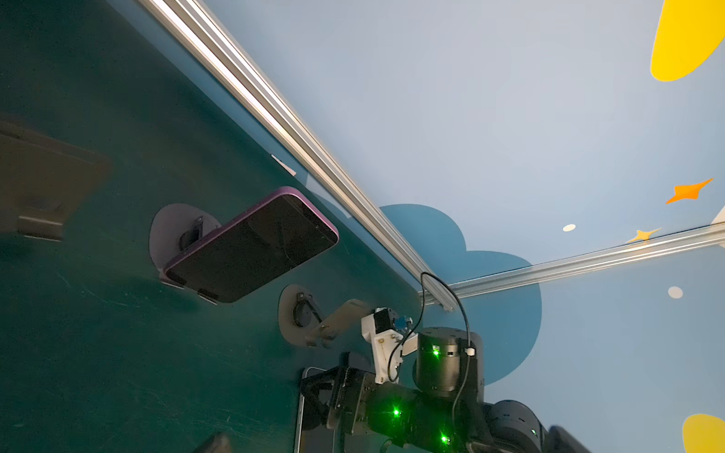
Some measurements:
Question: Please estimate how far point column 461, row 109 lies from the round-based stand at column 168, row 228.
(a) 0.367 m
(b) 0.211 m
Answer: (a)

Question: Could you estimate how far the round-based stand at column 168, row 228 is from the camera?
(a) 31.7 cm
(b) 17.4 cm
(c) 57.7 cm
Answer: (a)

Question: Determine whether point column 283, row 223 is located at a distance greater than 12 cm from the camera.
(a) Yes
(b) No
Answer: (a)

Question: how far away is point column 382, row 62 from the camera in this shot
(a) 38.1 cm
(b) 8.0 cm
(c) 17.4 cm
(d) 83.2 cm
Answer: (a)

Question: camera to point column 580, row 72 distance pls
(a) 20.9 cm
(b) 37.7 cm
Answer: (b)

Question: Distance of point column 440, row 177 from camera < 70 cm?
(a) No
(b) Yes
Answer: (b)

